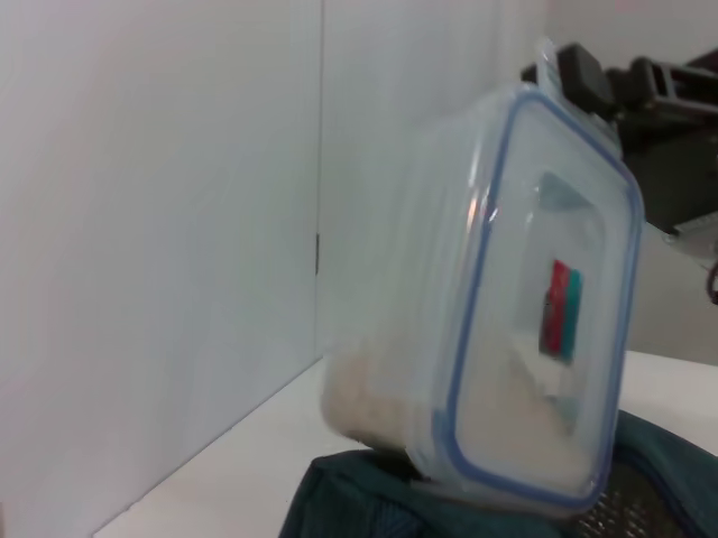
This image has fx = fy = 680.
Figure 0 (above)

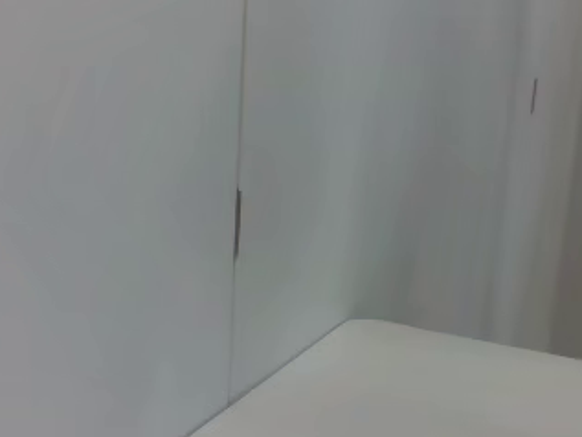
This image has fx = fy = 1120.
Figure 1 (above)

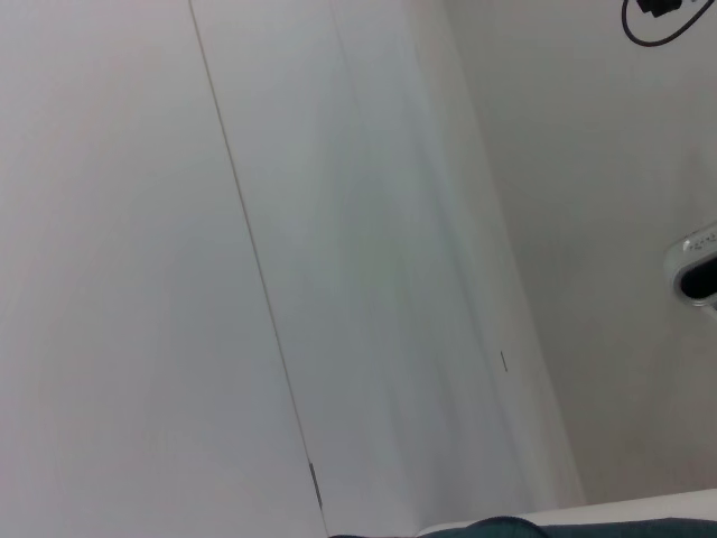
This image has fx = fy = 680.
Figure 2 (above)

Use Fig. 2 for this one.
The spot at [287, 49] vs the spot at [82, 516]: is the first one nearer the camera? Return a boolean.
False
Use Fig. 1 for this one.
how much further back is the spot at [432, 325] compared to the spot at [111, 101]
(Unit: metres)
0.603 m.
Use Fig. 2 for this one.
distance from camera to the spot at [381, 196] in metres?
1.018 m.
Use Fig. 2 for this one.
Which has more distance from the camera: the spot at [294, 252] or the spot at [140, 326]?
The spot at [294, 252].
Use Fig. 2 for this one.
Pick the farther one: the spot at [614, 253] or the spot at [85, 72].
The spot at [614, 253].
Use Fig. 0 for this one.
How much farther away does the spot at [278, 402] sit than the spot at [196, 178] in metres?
0.161 m.
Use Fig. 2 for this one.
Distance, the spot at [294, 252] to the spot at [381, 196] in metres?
0.299 m.
